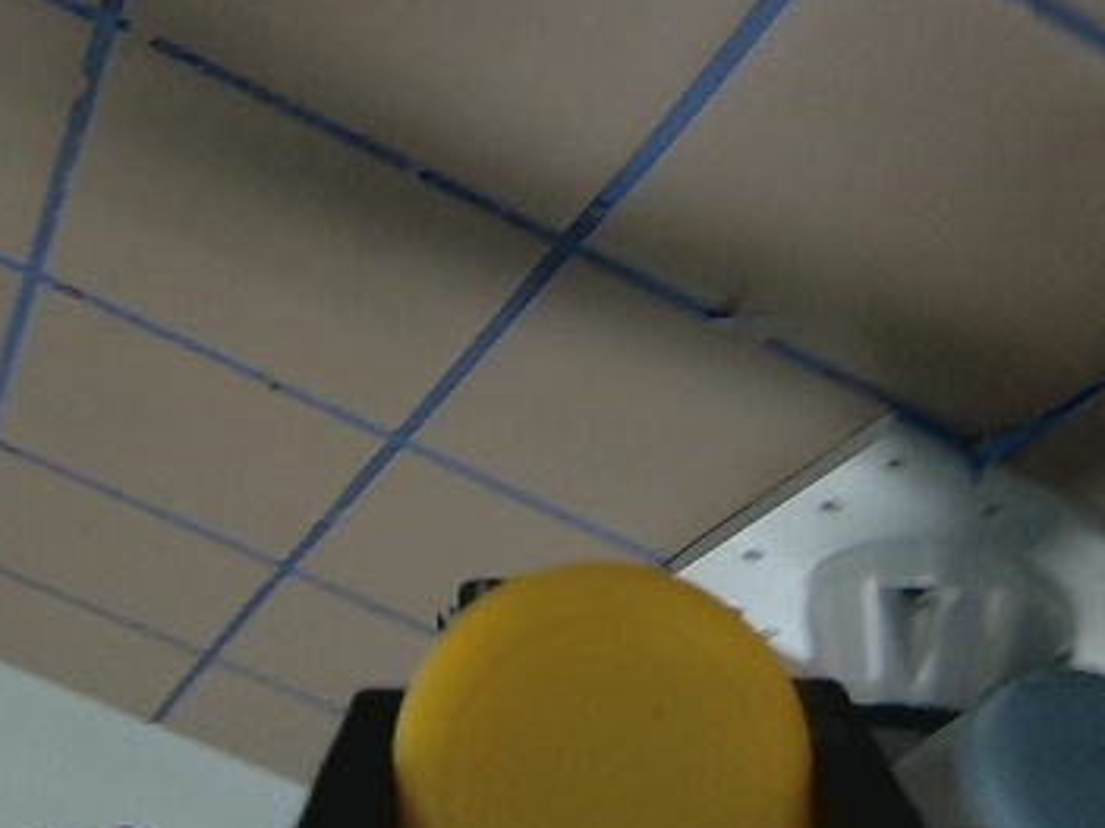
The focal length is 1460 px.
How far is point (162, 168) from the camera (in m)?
0.74
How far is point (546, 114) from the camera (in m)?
0.64
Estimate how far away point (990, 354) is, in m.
0.69
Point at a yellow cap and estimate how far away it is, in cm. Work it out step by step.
Position in the image: (602, 760)
Edge pixels: (398, 780), (810, 780)
Size in the image = 810 - 398 = 412 px
Physical size ≈ 3.9 cm
Depth = focal length * physical size / size in the image = 1460 * 3.9 / 412 = 13.8 cm
